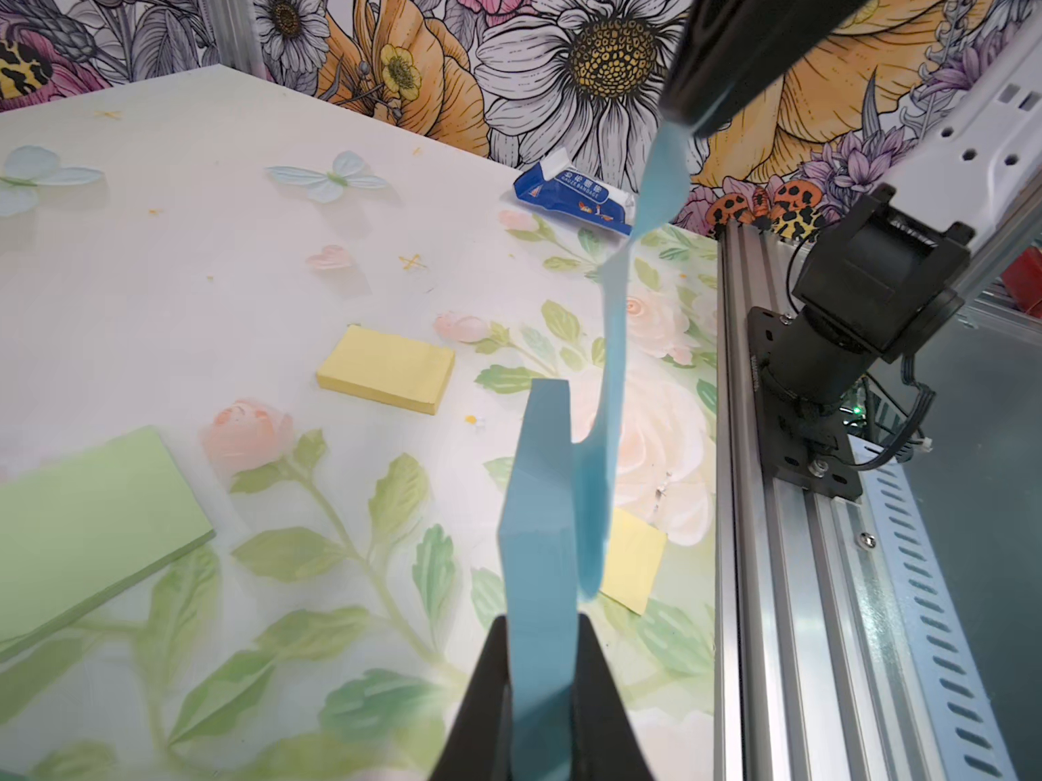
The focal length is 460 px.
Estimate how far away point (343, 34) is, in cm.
62.2
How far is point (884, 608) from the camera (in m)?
0.278
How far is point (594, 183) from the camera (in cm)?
51.5
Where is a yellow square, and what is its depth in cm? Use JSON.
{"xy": [394, 370], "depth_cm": 30.8}
